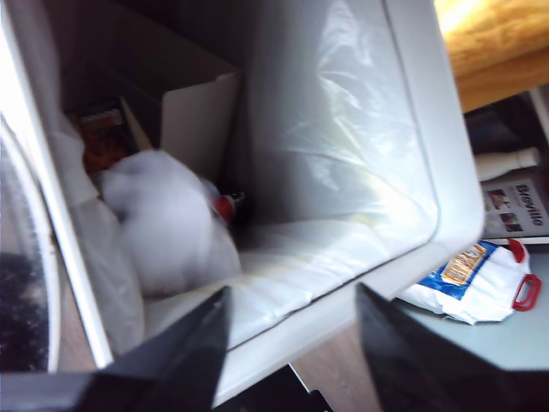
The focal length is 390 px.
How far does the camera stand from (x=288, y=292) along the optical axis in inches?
7.30

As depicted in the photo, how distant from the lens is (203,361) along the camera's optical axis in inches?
3.92

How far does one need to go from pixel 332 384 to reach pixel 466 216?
89.0 centimetres

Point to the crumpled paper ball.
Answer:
(168, 219)

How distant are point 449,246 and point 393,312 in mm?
138

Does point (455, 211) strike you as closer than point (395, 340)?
No

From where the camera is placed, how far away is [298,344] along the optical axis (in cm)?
16.7

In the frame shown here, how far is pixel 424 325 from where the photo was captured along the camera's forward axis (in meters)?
0.10

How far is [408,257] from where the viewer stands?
0.22 meters

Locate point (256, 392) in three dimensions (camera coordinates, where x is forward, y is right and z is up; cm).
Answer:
(74.1, -5.4, -34.1)

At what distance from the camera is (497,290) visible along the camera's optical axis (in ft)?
2.92

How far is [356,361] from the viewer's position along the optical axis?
3.490 feet

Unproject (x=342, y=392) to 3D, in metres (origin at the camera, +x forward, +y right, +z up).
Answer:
(1.018, 0.153, -0.468)

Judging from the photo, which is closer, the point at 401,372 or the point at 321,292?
the point at 401,372

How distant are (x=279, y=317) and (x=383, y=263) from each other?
0.07m

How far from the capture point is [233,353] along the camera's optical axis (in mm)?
155

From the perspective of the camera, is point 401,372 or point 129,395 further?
point 401,372

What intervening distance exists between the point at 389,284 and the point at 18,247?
160mm
